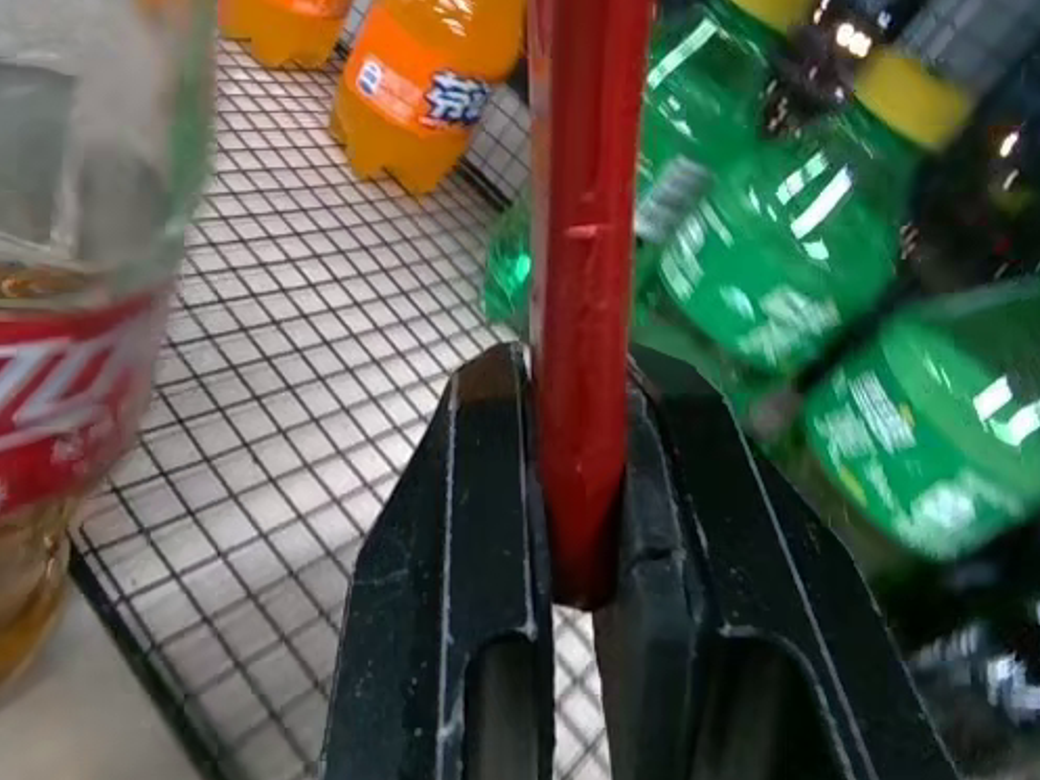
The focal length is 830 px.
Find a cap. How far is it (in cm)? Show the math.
Pixel: (900, 93)
Endpoints: (863, 69), (959, 130)
Size in pixels = √((959 - 863)² + (130 - 69)²) = 114 px
True size ≈ 3.0 cm
Distance = focal length × true size / size in pixels = 830 × 3.0 / 114 = 21.8 cm
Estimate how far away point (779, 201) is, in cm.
24.2
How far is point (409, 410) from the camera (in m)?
0.262
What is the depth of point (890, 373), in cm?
22.4
